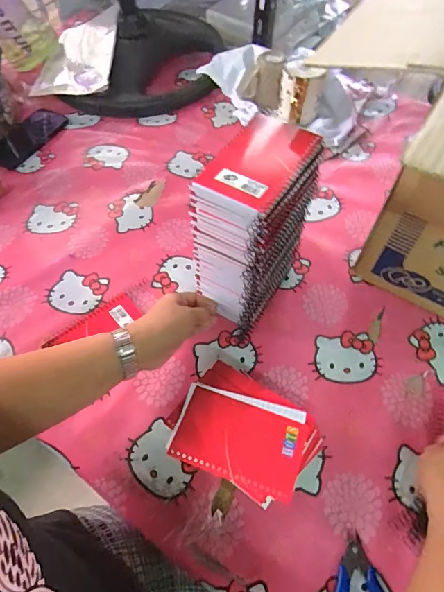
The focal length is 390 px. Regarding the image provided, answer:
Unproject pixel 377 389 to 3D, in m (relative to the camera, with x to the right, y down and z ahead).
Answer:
(0.197, 0.118, 0.495)

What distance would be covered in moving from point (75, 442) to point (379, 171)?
63.9cm

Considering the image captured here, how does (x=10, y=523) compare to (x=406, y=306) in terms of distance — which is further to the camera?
(x=406, y=306)

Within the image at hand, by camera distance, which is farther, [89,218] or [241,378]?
[89,218]

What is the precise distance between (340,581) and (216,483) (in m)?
0.153

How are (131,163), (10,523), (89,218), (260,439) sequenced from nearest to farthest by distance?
(10,523)
(260,439)
(89,218)
(131,163)

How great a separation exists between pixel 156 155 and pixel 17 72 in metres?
0.448

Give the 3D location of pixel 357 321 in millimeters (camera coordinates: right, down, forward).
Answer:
(189, 35, 545)

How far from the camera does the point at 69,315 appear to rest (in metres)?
0.558

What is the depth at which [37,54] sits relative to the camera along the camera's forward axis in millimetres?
906

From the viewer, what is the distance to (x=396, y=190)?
0.437 metres

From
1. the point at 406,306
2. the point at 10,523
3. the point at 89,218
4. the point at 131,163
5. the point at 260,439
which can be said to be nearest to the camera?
the point at 10,523

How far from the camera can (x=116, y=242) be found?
0.630 metres

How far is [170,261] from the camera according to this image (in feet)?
1.985

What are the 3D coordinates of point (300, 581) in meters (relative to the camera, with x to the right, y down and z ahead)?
(0.078, 0.286, 0.391)

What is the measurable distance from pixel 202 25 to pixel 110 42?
0.212 meters

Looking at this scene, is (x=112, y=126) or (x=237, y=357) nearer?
(x=237, y=357)

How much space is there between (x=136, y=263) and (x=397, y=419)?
420mm

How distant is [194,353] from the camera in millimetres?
523

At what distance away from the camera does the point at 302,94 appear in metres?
0.712

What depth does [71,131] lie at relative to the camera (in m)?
0.781

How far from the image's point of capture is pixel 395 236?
483 millimetres

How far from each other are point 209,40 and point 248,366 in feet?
2.484
